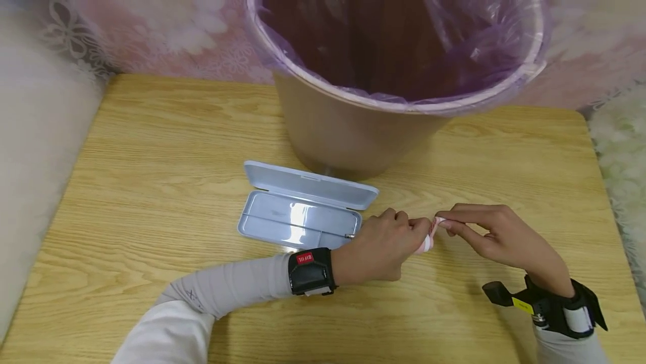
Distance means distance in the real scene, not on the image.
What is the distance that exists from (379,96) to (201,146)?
391 millimetres

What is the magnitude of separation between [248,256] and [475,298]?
0.38 meters

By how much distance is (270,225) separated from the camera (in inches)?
16.35

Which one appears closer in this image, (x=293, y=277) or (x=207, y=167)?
(x=293, y=277)

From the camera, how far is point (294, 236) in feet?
1.35

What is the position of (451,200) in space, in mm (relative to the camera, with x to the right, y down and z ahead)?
(249, 38, 453)

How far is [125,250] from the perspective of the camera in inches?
15.59

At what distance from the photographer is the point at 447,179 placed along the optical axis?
0.47 meters

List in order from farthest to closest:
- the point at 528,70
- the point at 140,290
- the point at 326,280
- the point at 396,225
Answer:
1. the point at 140,290
2. the point at 396,225
3. the point at 326,280
4. the point at 528,70

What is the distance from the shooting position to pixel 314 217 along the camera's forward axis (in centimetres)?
42.0

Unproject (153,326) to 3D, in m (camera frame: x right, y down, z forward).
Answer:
(-0.178, 0.171, 0.261)

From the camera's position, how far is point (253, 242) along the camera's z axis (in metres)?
0.41

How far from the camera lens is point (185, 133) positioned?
46.3 cm

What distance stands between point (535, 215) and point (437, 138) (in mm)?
236

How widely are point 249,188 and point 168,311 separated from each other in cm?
22.5

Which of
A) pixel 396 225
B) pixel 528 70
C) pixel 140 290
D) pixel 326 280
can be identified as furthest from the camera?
pixel 140 290

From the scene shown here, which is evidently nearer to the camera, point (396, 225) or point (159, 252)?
point (396, 225)

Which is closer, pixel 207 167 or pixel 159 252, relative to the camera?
pixel 159 252

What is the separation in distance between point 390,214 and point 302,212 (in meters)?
0.15

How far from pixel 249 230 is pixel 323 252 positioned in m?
0.16

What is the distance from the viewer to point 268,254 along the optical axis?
0.40 m

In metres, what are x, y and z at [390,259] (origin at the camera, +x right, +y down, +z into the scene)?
(0.092, 0.108, 0.308)

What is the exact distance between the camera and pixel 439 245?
1.410 ft
